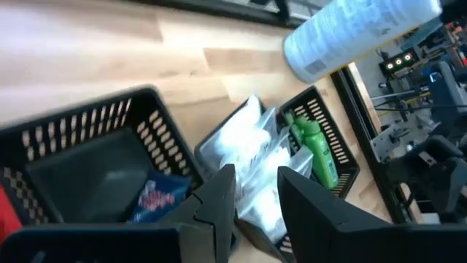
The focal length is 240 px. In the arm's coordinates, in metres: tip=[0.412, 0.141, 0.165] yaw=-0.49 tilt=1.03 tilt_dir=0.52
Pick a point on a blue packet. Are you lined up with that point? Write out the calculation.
Blue packet: pixel (166, 187)
Going straight down, the gripper lands at: (147, 207)
Error right in the image: about 0.012 m
Error up in the image: about 0.019 m
Image right, in the arm's axes = (cos(yaw), sin(yaw)) = (cos(-0.49), sin(-0.49)) = (0.882, -0.471)
Image up, in the arm's axes = (-sin(yaw), cos(yaw)) = (0.471, 0.882)
Move = error right * image right + error up * image up = 0.012 * (0.882, -0.471) + 0.019 * (0.471, 0.882) = (0.020, 0.011) m
New position = tip + move = (0.412, 0.141) + (0.020, 0.011) = (0.432, 0.152) m
Length of the move = sqrt(0.020^2 + 0.011^2) = 0.023 m
Lined up (within 0.02 m)? 0.023 >= 0.02, so no
